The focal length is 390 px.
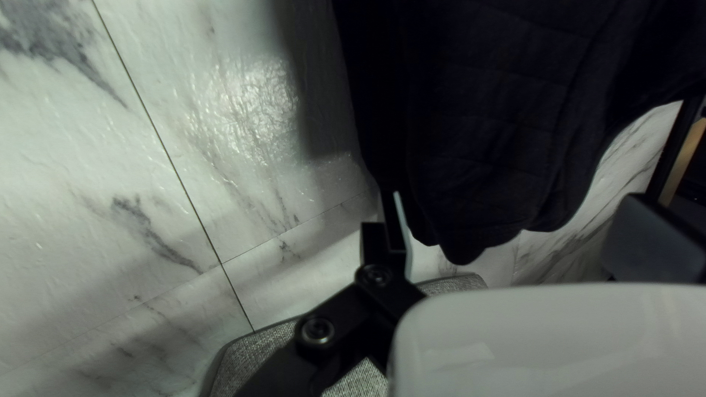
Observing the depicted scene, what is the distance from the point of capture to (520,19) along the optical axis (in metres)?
0.154

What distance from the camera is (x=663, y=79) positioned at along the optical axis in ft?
0.592

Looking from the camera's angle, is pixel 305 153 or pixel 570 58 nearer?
pixel 570 58

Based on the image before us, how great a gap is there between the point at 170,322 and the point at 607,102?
27.5 centimetres

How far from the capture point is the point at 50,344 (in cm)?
20.7

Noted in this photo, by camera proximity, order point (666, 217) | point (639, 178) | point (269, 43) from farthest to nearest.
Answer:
point (639, 178) → point (269, 43) → point (666, 217)

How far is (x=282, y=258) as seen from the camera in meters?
0.267

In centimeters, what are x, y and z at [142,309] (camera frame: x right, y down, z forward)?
(-11.7, 6.4, 22.7)

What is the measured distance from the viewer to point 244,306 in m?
0.269

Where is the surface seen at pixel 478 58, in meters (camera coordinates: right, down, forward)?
(0.054, -0.056, 0.153)

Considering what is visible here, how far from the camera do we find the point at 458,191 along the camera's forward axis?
0.186 metres

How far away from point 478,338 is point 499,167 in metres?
0.128

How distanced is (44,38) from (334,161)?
154 millimetres

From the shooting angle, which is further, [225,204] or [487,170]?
[225,204]

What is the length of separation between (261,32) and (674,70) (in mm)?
192

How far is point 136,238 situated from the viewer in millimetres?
205

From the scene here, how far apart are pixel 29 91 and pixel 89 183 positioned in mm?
45

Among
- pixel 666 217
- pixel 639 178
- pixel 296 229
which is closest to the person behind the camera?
pixel 666 217

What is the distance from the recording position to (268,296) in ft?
0.908

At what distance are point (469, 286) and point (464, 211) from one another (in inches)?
9.21

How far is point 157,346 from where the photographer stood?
0.245 m

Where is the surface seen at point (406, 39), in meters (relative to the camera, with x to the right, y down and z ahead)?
(0.025, -0.063, 0.151)

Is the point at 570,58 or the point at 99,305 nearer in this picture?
the point at 570,58
